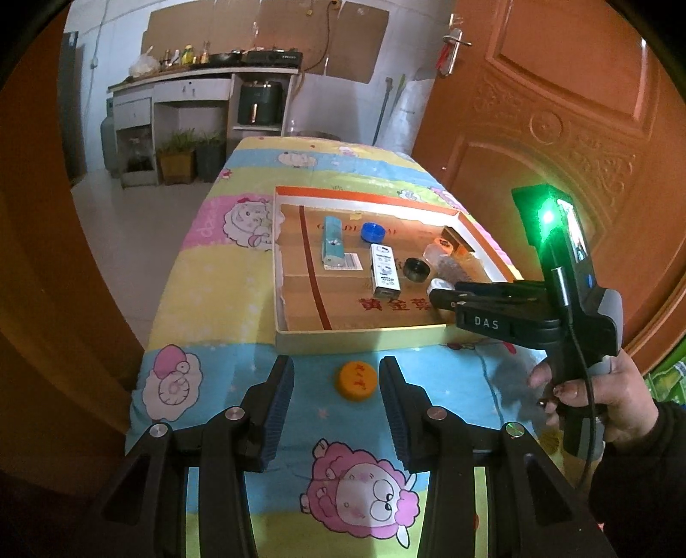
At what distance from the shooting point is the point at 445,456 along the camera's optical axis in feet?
0.19

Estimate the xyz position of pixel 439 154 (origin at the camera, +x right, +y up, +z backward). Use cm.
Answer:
(32.1, 44.5, -71.9)

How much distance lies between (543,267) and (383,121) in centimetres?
201.1

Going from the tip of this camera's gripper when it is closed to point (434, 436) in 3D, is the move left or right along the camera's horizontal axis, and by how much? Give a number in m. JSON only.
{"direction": "right", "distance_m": 0.030}

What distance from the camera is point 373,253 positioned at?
0.29m

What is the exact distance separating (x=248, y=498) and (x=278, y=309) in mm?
140

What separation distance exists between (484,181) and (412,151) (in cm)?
31.4

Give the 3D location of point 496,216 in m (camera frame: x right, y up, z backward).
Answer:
(0.430, 0.209, -0.607)

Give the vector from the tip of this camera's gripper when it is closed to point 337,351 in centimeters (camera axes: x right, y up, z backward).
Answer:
(-0.1, -1.0, -7.3)

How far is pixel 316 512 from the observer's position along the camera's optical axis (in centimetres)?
12.2

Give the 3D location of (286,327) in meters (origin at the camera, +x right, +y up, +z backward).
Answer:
(-0.040, -0.025, -0.197)

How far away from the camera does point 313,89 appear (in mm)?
1459

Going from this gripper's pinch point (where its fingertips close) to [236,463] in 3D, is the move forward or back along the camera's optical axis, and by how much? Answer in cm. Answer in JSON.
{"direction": "back", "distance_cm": 7.3}

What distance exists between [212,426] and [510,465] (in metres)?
0.09

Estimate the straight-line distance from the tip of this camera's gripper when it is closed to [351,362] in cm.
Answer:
6.5

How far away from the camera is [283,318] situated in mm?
203

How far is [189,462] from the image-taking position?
63mm

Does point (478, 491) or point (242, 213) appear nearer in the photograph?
point (478, 491)

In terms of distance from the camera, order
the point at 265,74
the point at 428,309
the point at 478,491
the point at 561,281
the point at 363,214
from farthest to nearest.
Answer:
the point at 265,74 > the point at 363,214 > the point at 428,309 > the point at 478,491 > the point at 561,281

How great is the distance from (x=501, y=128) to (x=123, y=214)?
1795mm

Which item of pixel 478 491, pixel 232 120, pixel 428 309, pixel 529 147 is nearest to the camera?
pixel 478 491

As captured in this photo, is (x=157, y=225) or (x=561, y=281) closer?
(x=561, y=281)

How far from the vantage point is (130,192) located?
1.27m

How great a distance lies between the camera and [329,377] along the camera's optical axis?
192 millimetres

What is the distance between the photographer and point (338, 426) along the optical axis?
167 millimetres

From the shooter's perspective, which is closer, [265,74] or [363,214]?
[363,214]

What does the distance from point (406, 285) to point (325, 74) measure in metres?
1.89
